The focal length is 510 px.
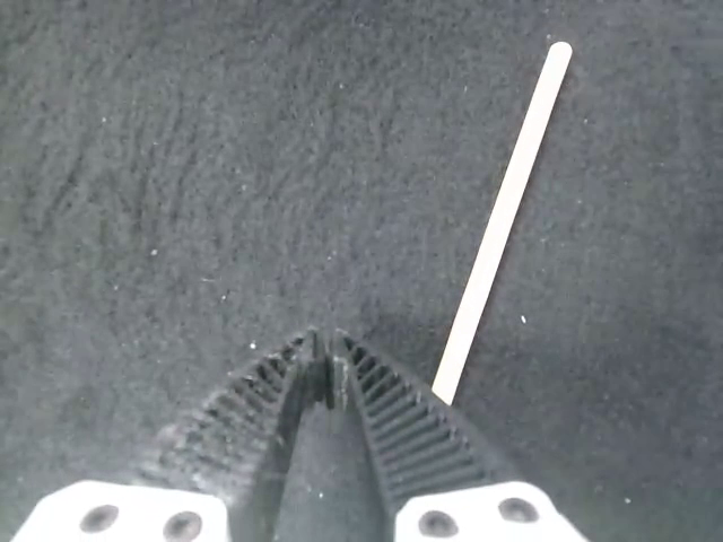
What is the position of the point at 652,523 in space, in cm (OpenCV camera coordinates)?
(7.6, 6.6, 13.0)

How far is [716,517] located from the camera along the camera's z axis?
0.129 m

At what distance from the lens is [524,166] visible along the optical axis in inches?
5.40

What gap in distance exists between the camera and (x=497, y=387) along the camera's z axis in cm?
13.6

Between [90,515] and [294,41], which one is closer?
[90,515]

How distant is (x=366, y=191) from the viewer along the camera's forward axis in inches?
5.45

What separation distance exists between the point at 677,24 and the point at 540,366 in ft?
0.323

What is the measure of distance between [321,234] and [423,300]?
0.033 metres

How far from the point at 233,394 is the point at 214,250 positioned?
5.4cm

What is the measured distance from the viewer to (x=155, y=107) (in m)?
0.144

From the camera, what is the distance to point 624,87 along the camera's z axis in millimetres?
135

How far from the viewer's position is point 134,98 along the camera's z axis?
14.4cm

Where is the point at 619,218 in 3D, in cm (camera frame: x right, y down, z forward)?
(7.0, -1.2, 13.6)

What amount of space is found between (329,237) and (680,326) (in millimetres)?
94

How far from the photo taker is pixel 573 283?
136mm

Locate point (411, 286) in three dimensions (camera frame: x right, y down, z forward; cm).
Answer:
(1.5, 0.6, 13.8)

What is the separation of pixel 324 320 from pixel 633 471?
0.290 ft

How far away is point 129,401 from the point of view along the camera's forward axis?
0.460ft

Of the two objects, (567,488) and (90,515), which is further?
(567,488)

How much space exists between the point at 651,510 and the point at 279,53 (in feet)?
0.509
